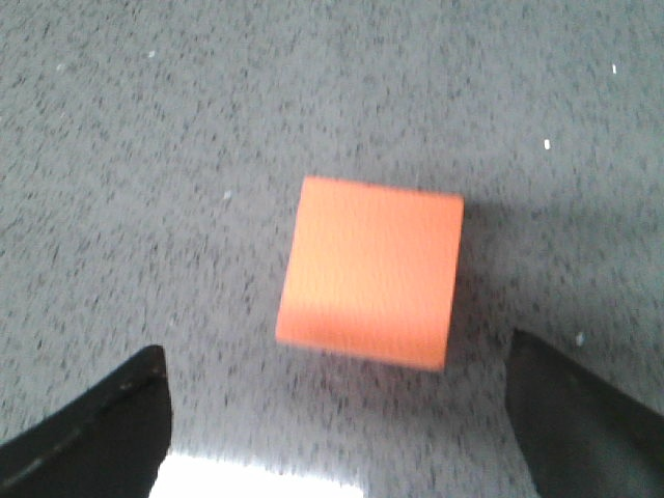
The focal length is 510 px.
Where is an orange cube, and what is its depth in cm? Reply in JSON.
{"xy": [371, 272], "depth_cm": 18.3}
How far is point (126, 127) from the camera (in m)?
0.278
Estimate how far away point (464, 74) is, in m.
0.268
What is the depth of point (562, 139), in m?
0.253
